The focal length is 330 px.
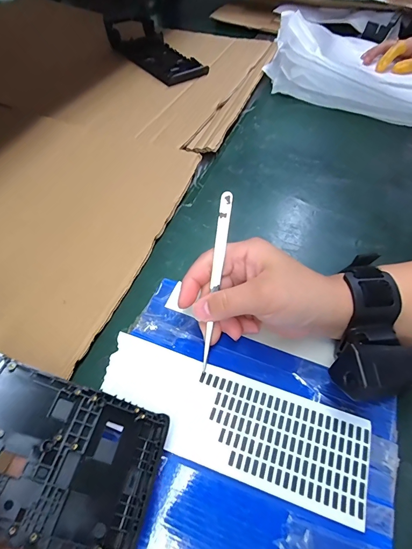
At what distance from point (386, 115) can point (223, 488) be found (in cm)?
54.4

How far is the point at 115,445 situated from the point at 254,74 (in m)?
0.558

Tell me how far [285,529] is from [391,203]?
14.03 inches

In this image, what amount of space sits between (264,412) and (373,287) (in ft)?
0.385

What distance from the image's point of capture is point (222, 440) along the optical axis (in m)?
0.220

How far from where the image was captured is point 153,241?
32.2 cm

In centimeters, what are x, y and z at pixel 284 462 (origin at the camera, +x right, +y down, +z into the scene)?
(5.1, 12.3, 21.3)

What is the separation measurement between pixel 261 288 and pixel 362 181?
0.289 meters

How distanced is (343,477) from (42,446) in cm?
18.3

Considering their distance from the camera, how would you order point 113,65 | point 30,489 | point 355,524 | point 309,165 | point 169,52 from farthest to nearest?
point 113,65
point 169,52
point 309,165
point 355,524
point 30,489

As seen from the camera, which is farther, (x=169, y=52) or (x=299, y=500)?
(x=169, y=52)

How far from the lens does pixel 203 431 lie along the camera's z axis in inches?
8.75

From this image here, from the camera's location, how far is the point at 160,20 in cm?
133.8

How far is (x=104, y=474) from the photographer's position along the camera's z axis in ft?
0.579

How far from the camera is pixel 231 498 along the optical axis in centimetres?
20.4

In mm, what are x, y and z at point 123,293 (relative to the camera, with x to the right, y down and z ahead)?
(-73, 17, 290)

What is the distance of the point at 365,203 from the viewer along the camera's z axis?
39.1cm

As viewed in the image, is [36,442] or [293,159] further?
[293,159]

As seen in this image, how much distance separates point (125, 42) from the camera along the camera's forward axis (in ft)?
1.834

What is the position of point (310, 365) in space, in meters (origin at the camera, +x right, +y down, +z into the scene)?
(0.082, 0.072, 0.257)

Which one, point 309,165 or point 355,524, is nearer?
point 355,524

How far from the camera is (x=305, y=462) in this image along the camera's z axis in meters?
0.214

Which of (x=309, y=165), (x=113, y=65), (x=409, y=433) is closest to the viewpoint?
(x=409, y=433)
